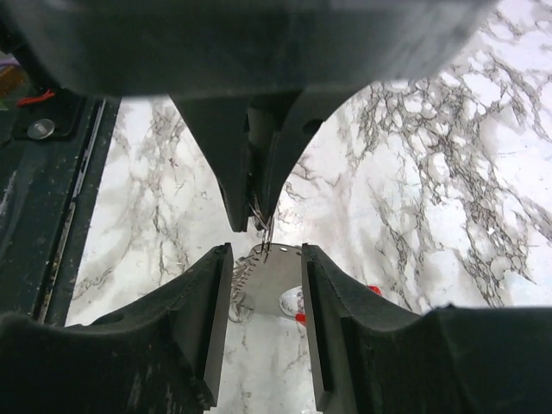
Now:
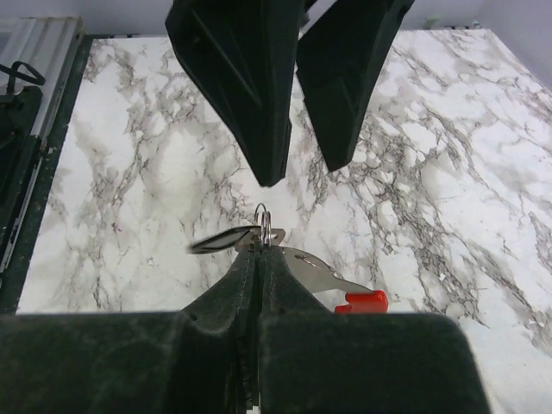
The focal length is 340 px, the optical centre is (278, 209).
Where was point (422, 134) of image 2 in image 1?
[485, 87]
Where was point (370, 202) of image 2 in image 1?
[422, 152]
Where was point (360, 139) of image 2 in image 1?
[417, 89]
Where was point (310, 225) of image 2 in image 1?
[358, 171]
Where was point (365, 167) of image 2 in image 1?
[419, 118]
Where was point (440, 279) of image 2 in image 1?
[488, 232]
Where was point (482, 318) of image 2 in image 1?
[529, 274]
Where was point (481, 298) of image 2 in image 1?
[531, 255]
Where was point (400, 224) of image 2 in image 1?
[451, 176]
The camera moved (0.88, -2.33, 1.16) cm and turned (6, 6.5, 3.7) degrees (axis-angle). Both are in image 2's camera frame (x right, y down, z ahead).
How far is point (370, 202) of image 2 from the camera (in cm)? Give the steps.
Same point in image 1: (422, 152)
Lens distortion: small
With the camera's turn undone = (422, 152) rotated by (-6, -6.5, -3.7) degrees = (374, 182)
Shift in y = 182 - 202 = -20 px
Pixels from centre = 182 - 209 = -27 px
Depth = (focal length × move down - pixels from centre × move ahead) / shift = (340 × (-2.33) - (-27) × 1.16) / (-20) = (-792.2 - (-31.32)) / (-20) = -760.88 / (-20) = 38.0 cm
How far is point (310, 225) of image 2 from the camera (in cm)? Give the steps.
Same point in image 1: (358, 171)
Lens distortion: small
With the camera's turn undone = (358, 171) rotated by (-6, -6.5, -3.7) degrees = (316, 203)
Shift in y = 203 - 225 = -22 px
Pixels from centre = 203 - 209 = -6 px
Depth = (focal length × move down - pixels from centre × move ahead) / shift = (340 × (-2.33) - (-6) × 1.16) / (-22) = (-792.2 - (-6.96)) / (-22) = -785.24 / (-22) = 35.7 cm
